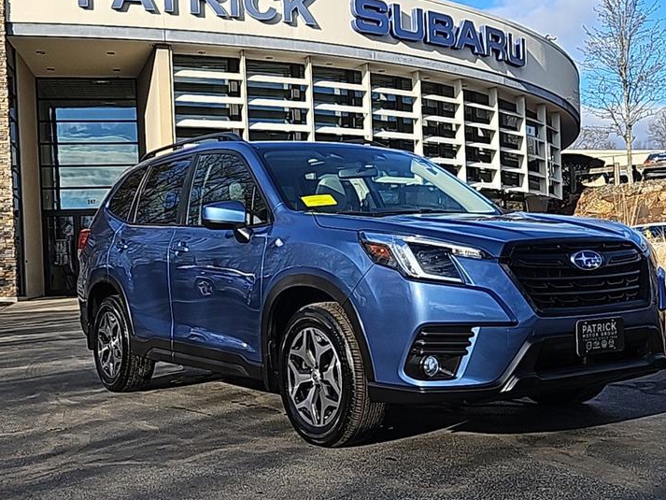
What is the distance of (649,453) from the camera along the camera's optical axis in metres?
4.68

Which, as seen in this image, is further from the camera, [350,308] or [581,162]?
[581,162]

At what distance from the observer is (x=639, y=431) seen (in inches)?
206

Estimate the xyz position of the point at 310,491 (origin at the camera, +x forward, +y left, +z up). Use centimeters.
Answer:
(418, 10, -109)

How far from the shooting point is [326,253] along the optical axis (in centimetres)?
496

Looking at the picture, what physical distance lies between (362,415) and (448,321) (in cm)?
73

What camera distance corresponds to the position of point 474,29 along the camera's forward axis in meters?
28.0

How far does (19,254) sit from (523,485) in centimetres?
2052

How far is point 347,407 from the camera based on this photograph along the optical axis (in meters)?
4.81

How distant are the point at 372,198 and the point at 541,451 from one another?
1837mm

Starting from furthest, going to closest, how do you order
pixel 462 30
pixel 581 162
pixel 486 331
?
pixel 581 162, pixel 462 30, pixel 486 331

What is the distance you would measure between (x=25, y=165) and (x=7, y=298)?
413 centimetres

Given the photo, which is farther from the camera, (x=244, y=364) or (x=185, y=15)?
(x=185, y=15)

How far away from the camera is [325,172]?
233 inches

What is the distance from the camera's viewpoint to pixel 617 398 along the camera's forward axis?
634cm

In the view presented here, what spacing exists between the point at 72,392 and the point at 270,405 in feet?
6.42

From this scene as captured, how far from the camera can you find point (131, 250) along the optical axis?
275 inches

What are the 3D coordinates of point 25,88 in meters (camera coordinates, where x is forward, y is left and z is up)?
(25.20, 8.11, 4.26)

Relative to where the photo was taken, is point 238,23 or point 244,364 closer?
point 244,364

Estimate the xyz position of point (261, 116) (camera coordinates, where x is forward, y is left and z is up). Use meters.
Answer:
(24.67, 1.87, 3.49)

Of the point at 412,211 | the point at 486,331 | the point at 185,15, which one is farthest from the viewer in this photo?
the point at 185,15

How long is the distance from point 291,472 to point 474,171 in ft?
82.4

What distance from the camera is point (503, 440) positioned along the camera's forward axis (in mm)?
5091
